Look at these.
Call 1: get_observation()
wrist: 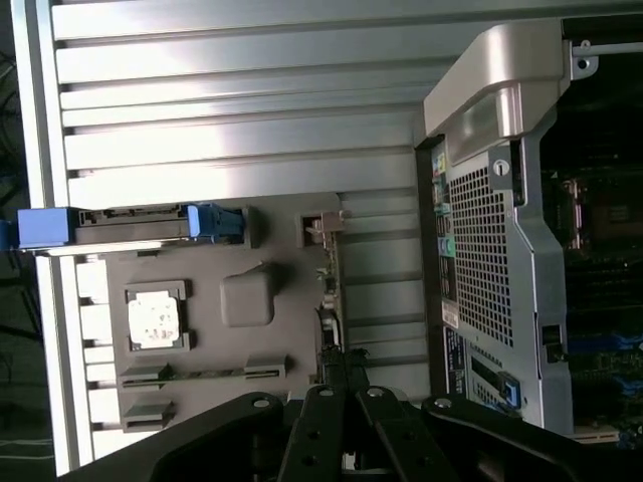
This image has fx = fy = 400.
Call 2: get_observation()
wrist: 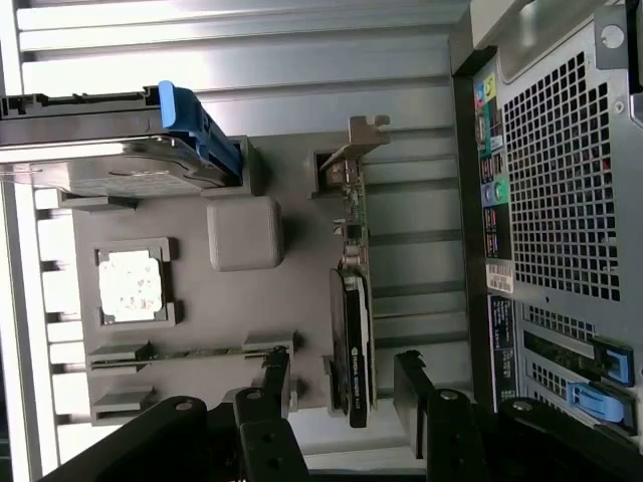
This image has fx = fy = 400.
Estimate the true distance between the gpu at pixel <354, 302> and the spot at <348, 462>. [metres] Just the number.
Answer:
0.162
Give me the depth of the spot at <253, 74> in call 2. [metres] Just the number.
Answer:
0.299
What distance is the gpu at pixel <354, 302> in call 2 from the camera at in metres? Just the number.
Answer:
0.223
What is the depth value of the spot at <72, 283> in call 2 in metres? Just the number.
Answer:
0.301
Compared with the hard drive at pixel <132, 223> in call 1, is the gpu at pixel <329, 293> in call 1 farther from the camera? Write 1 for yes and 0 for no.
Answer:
1
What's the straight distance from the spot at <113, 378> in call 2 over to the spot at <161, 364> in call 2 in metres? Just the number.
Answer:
0.037
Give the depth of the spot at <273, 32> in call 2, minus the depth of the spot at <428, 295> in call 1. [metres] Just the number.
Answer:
-0.058
